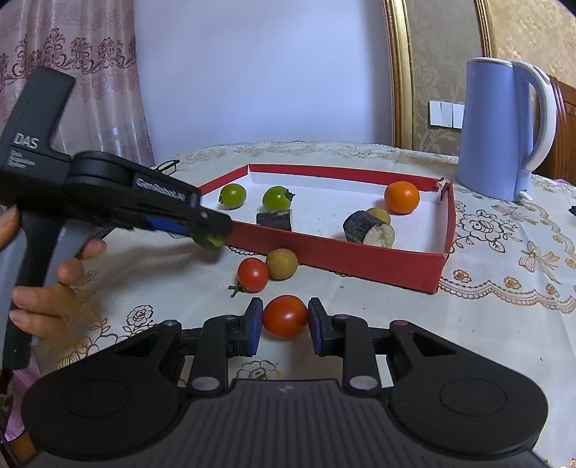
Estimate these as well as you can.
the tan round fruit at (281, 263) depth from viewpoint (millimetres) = 213
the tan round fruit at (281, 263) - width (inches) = 1
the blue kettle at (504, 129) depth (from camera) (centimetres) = 28
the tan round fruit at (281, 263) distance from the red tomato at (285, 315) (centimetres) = 9
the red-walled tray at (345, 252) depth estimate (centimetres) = 20
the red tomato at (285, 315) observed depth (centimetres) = 12
